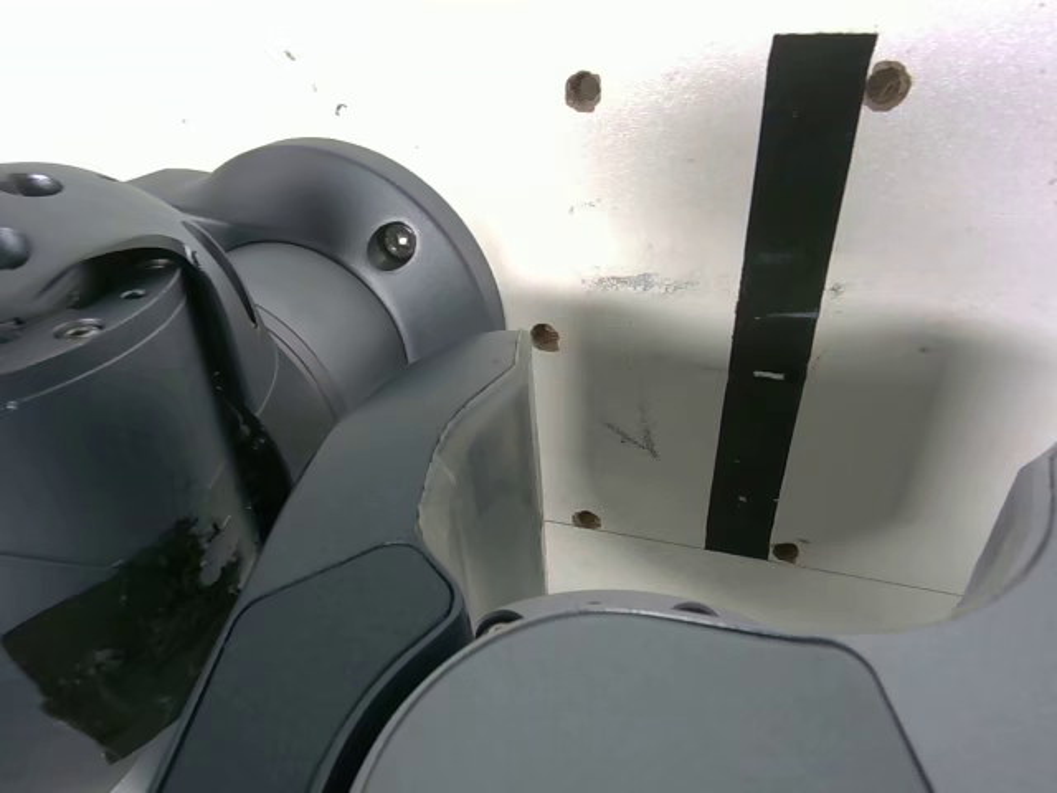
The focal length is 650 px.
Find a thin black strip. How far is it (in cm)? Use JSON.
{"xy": [816, 73], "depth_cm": 13.5}
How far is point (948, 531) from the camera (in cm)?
18.4
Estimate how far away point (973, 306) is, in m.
0.150
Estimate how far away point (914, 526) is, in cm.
18.6
